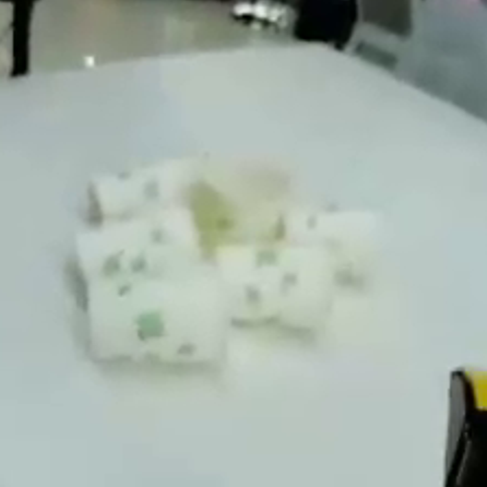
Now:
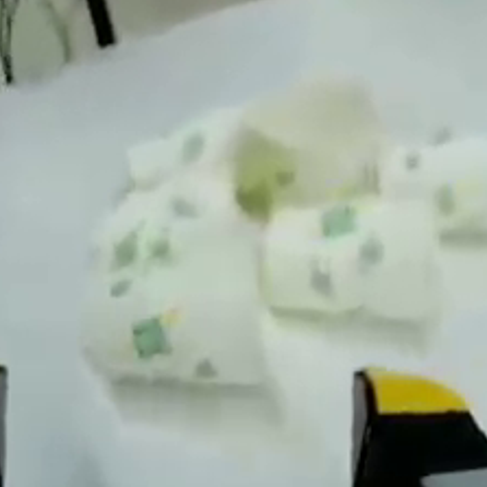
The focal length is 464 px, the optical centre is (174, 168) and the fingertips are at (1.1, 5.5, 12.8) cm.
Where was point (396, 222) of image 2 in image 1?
[306, 262]
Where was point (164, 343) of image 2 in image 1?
[161, 330]
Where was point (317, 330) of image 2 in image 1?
[239, 332]
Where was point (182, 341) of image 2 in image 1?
[170, 330]
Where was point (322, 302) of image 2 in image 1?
[249, 310]
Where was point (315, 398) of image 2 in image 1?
[243, 374]
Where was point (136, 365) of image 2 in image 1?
[134, 344]
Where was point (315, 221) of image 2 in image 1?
[251, 256]
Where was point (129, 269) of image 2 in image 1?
[121, 277]
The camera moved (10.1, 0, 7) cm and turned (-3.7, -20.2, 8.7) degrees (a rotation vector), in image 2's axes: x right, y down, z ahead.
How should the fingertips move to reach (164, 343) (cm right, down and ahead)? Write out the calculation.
Same point in image 1: (161, 330)
Lens distortion: small
With the camera's turn undone = (161, 330) rotated by (3.7, 20.2, -8.7) degrees = (352, 293)
Disparity in x = 352 - 164 = 188 px
Pixels from centre = 352 - 174 = 178 px
Depth = (focal length * move right - pixels from centre * move ahead) / disparity = (464 * 10.1 - 178 * 7) / 188 = (4686.4 - 1246) / 188 = 3440.4 / 188 = 18.3 cm
Right of the camera ≈ -0.4 cm
Down from the camera ≈ 7.3 cm
Offset = (right, down, depth) - fingertips = (-0.4, 7.3, 18.3) - (1.1, 5.5, 12.8) = (-1.5, 1.8, 5.5) cm
Between the fingers? no
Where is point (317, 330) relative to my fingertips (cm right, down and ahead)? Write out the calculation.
Same point in image 1: (239, 332)
Lens distortion: large, but it mostly cancels out here
With the camera's turn undone = (239, 332) rotated by (3.7, 20.2, -8.7) degrees = (445, 292)
Disparity in x = 445 - 317 = 128 px
Pixels from centre = 445 - 174 = 271 px
Depth = (focal length * move right - pixels from centre * move ahead) / disparity = (464 * 10.1 - 271 * 7) / 128 = (4686.4 - 1897) / 128 = 2789.4 / 128 = 21.8 cm
Right of the camera ≈ 7.3 cm
Down from the camera ≈ 8.3 cm
Offset = (right, down, depth) - fingertips = (7.3, 8.3, 21.8) - (1.1, 5.5, 12.8) = (6.2, 2.8, 9.0) cm
Between the fingers? no
